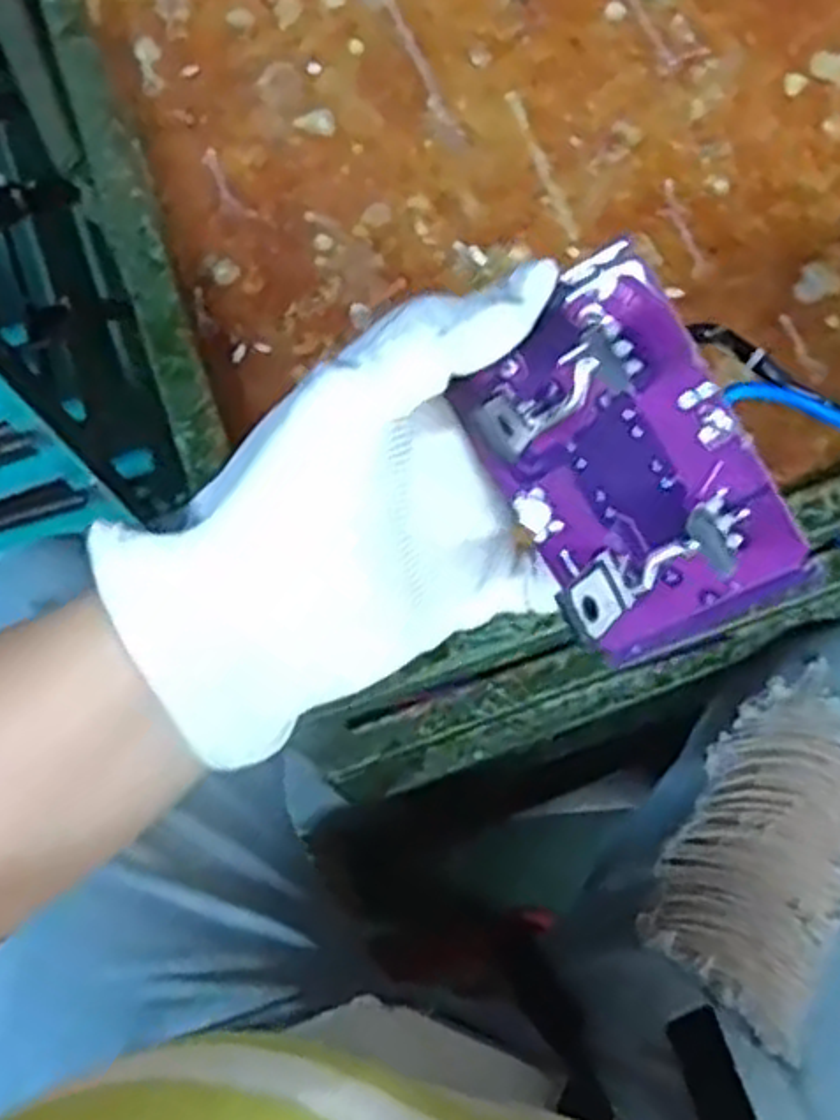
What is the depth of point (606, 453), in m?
0.272
